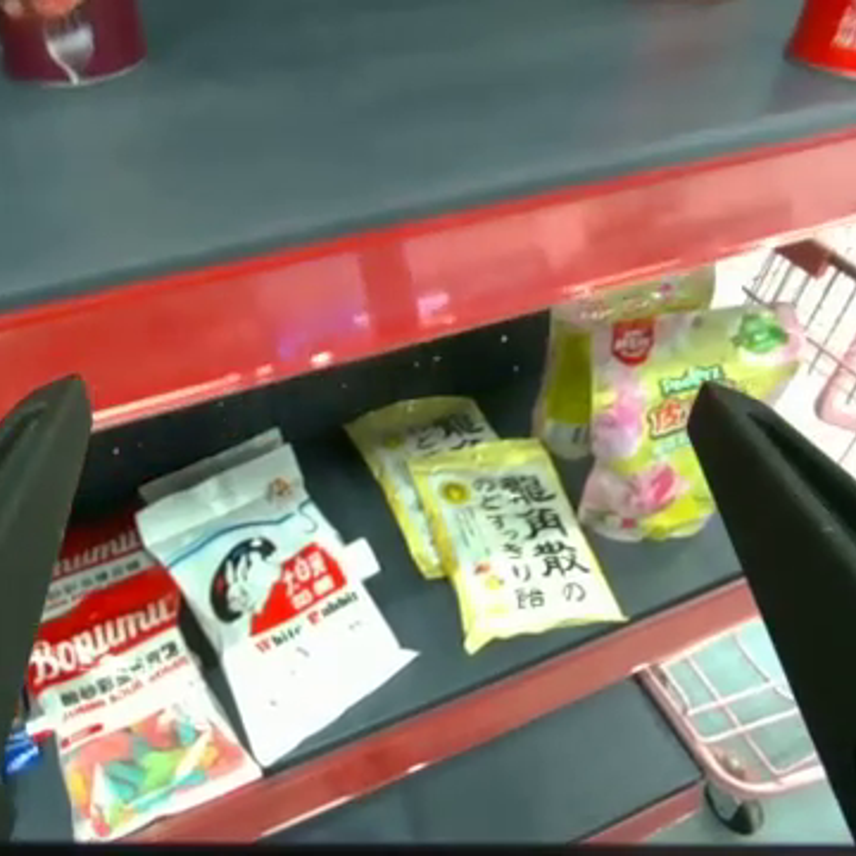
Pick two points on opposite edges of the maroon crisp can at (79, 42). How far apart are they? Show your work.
Actual size ≈ 6.1 cm
Edges: (1, 42), (143, 42)
Size in pixels = 143 − 1 = 142 px
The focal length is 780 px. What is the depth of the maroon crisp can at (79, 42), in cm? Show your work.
Distance = focal length × actual size / size in pixels = 780 × 6.1 / 142 = 33.5 cm
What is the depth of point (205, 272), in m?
0.24
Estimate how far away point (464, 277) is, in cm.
26.9
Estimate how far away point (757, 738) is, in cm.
100.2
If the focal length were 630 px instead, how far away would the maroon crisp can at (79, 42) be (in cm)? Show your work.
Distance = focal length × actual size / size in pixels = 630 × 6.1 / 142 = 27.1 cm
